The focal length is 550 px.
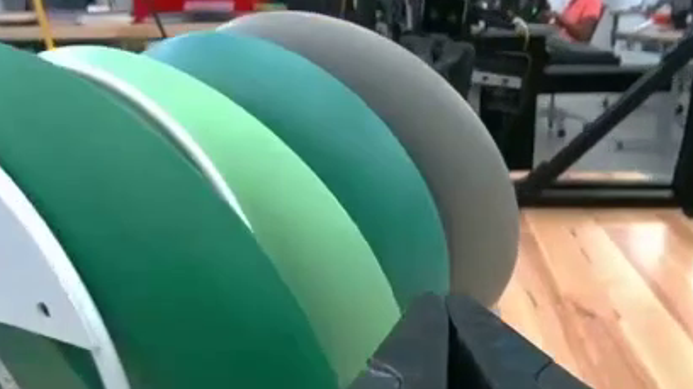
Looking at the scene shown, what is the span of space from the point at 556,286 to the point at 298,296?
0.429m

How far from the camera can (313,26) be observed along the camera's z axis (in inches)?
12.12

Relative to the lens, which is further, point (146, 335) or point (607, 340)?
point (607, 340)

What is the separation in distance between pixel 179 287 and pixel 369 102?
0.170m

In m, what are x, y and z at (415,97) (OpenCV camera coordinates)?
(0.038, -0.052, 0.298)

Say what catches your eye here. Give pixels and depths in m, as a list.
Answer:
- dark green plate [72,238]: 0.150 m

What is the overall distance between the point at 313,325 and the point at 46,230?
0.076 meters

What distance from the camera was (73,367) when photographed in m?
0.161

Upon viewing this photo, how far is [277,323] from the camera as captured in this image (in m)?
0.157

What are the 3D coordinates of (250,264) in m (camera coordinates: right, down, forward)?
(-0.027, 0.020, 0.158)

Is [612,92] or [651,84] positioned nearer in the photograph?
[651,84]

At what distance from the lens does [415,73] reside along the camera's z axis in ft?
0.984

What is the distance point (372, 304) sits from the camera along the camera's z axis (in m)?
0.199

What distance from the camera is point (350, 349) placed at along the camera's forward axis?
7.12 inches

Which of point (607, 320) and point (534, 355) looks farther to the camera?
point (607, 320)

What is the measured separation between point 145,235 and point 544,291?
0.454 m

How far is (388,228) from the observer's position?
0.808 feet

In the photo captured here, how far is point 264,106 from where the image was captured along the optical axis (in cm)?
24.6
